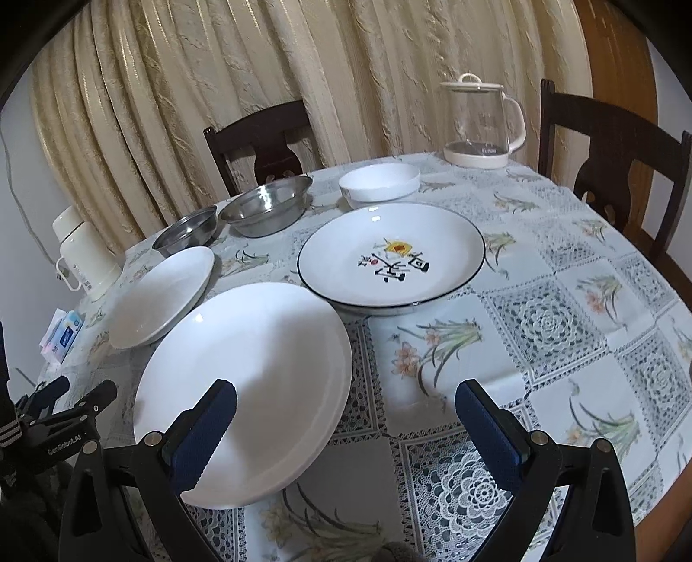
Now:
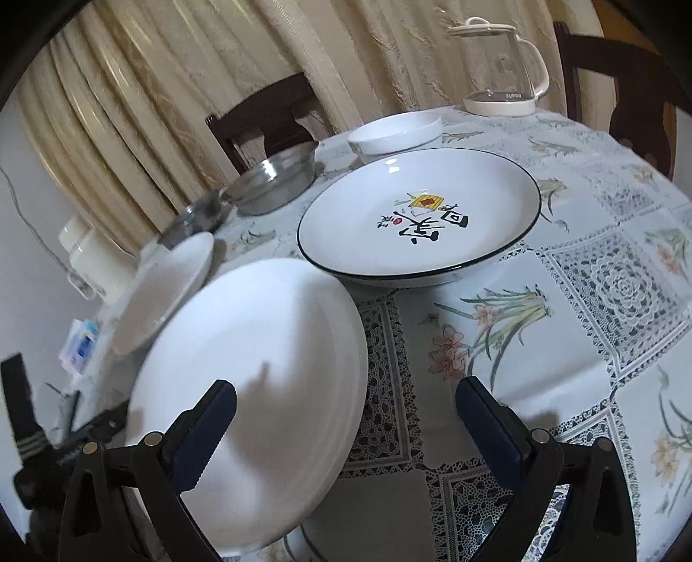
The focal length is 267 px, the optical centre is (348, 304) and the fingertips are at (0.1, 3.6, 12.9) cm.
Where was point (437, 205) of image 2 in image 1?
[407, 251]
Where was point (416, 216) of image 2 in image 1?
[389, 259]
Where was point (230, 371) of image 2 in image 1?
[229, 372]
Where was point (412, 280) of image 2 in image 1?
[383, 310]
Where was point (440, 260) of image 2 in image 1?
[404, 296]
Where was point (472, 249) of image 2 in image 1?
[429, 289]
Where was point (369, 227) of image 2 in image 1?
[352, 265]
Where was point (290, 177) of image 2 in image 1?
[285, 209]
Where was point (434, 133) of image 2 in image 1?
[412, 188]
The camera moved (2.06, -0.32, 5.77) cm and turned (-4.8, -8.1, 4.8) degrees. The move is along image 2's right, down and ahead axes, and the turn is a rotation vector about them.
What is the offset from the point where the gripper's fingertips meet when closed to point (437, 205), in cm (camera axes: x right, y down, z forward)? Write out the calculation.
Same point in image 1: (407, 251)
Lens distortion: too large to triangulate
Estimated depth ≈ 19.8 cm
Right of the camera ≈ 7.3 cm
Down from the camera ≈ -8.1 cm
From the fingertips = (right, down, depth) - fingertips = (7.3, -8.1, 19.8) - (0.1, 3.6, 12.9) = (7.2, -11.7, 6.9) cm
Would the fingertips close on that exact spot? no
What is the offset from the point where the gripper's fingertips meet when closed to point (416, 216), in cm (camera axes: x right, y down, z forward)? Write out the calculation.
Same point in image 1: (389, 259)
Lens distortion: too large to triangulate
Estimated depth ≈ 19.7 cm
Right of the camera ≈ 5.4 cm
Down from the camera ≈ -6.9 cm
From the fingertips = (right, down, depth) - fingertips = (5.4, -6.9, 19.7) - (0.1, 3.6, 12.9) = (5.3, -10.5, 6.8) cm
Would the fingertips close on that exact spot? no
